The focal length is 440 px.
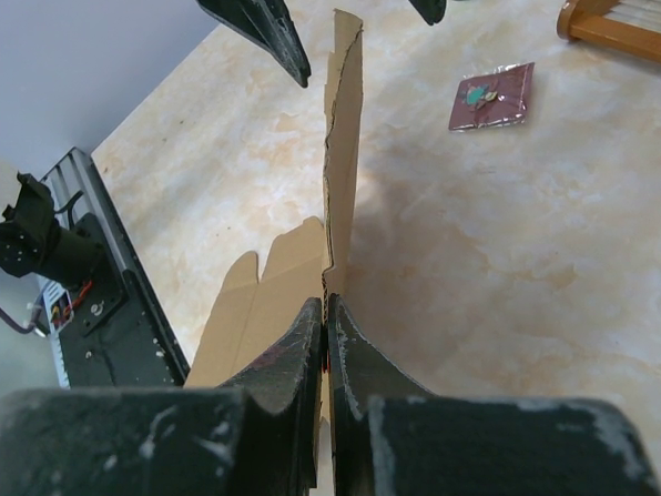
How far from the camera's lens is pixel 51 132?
72.8 centimetres

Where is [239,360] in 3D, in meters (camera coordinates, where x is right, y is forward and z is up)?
(-0.080, 0.382, -0.098)

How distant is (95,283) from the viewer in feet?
1.752

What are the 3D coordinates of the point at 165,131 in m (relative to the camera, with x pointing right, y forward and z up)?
(-0.243, 0.644, 0.172)

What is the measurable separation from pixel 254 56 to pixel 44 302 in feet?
1.461

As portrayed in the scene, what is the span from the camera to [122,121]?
77.7 cm

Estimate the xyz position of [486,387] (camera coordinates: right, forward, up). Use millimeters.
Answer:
(105, 288, -94)

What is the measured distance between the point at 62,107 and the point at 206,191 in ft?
1.250

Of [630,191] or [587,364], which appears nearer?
[587,364]

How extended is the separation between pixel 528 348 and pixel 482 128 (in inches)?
7.85

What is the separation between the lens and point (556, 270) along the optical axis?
301mm

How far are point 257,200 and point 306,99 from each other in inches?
5.57

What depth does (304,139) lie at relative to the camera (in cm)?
49.0

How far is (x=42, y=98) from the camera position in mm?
693

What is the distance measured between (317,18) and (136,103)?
37.7 centimetres

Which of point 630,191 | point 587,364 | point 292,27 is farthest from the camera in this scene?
point 630,191

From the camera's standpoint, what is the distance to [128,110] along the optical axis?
771 millimetres

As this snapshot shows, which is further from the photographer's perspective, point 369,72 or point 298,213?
point 369,72

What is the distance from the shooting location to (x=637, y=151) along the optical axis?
0.311m

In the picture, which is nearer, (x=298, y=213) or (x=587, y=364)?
(x=587, y=364)

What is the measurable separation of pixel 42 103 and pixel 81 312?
390 millimetres

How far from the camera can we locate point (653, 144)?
30.8 centimetres

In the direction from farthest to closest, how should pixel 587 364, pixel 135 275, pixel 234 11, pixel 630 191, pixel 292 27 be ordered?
pixel 135 275, pixel 630 191, pixel 587 364, pixel 234 11, pixel 292 27
